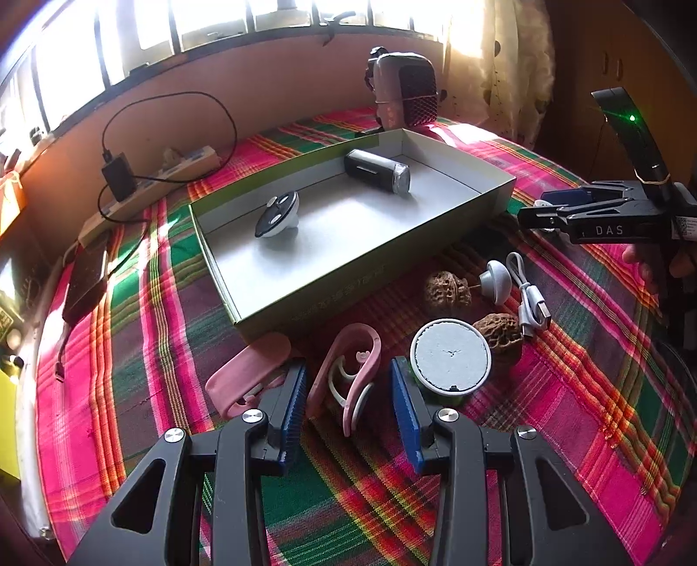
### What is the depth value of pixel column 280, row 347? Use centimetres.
Measured from the camera, pixel column 280, row 347 is 11.4 centimeters away.

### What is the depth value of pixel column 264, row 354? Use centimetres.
Measured from the camera, pixel column 264, row 354 is 11.1 centimeters away.

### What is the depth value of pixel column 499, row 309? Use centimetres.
Measured from the camera, pixel column 499, row 309 is 14.4 centimeters away.

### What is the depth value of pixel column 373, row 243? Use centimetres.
Measured from the camera, pixel column 373, row 243 is 18.6 centimeters away.

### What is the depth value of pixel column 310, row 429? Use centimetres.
Measured from the camera, pixel column 310, row 429 is 11.2 centimeters away.

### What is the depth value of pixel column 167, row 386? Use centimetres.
Measured from the camera, pixel column 167, row 386 is 12.7 centimeters away.

